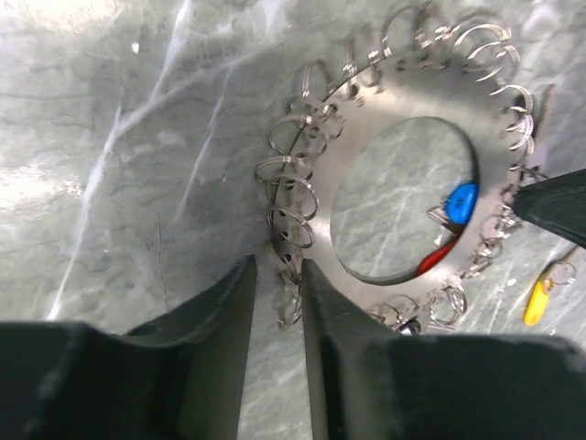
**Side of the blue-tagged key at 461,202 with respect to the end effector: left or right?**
right

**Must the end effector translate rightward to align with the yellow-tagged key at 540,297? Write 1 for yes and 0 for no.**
1

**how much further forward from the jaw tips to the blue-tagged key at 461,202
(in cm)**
approximately 5.1 cm

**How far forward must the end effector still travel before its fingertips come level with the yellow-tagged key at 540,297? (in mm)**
approximately 48 mm

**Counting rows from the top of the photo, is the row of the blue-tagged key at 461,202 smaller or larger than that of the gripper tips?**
smaller

